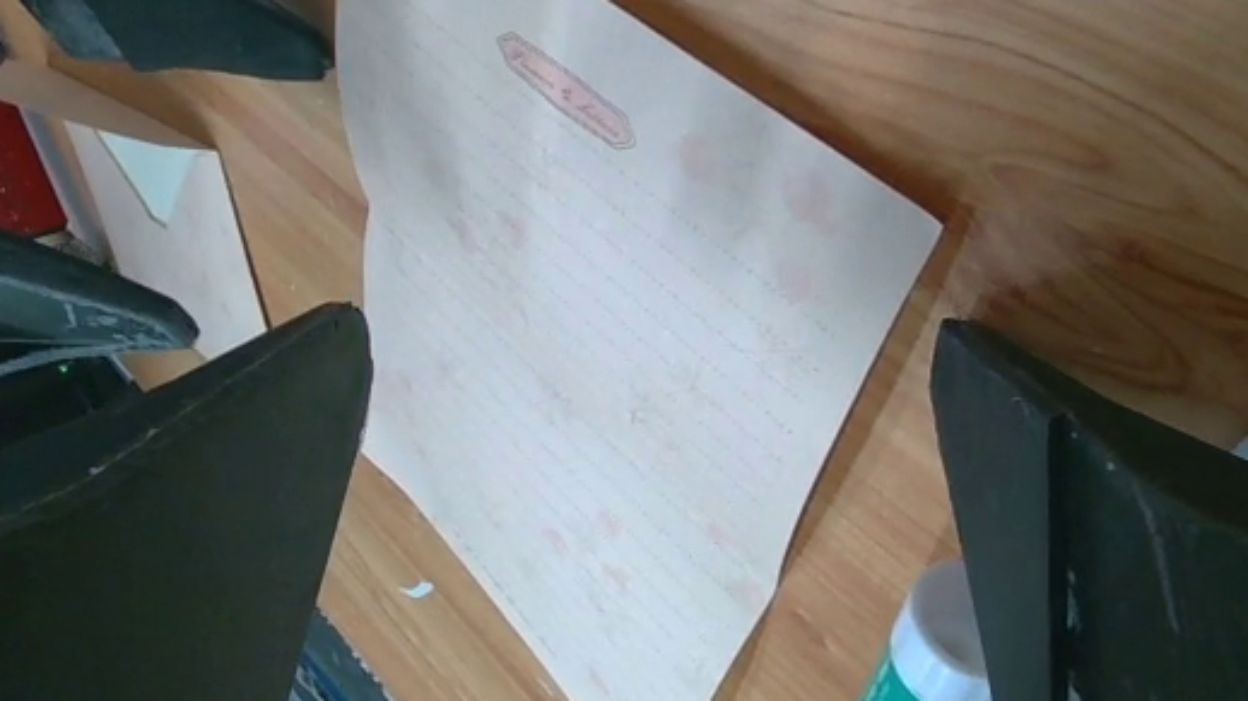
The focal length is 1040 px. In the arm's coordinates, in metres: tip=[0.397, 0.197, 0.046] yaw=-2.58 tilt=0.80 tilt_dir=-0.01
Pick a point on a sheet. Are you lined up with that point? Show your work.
Sheet: pixel (644, 261)
Going straight down, the gripper lands at: (752, 265)
Gap right in the picture ≈ -0.028 m
Gap up in the picture ≈ -0.011 m
Picture right, in the arm's axes = (cos(yaw), sin(yaw)) = (cos(-2.58), sin(-2.58)) = (-0.846, -0.533)
Picture up, in the arm's axes = (-sin(yaw), cos(yaw)) = (0.533, -0.846)
Move = gap right × picture right + gap up × picture up = -0.028 × (-0.846, -0.533) + (-0.011) × (0.533, -0.846) = (0.018, 0.024) m
Target = tip + move = (0.397, 0.197) + (0.018, 0.024) = (0.415, 0.221) m
Length of the move = √(0.018² + 0.024²) = 0.030 m
Lined up (within 0.02 m)? 0.030 ≥ 0.02, so no
